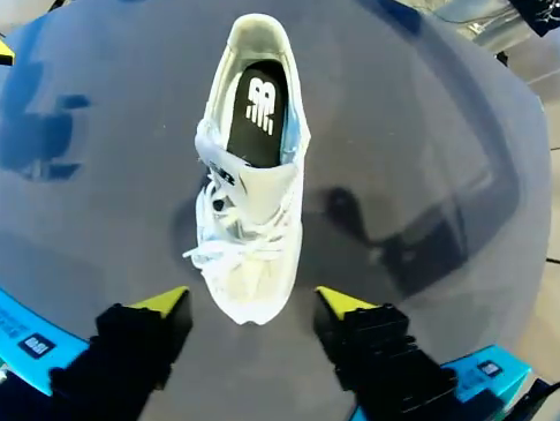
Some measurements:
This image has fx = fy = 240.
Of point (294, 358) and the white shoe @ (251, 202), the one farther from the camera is point (294, 358).
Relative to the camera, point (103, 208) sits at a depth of 253 mm.
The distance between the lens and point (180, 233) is 263 mm.
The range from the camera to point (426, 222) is 291 mm.
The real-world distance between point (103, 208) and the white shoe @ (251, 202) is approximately 222 mm.
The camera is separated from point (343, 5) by 271 mm.
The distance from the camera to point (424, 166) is 288 mm.
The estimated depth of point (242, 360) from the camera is 275 mm.
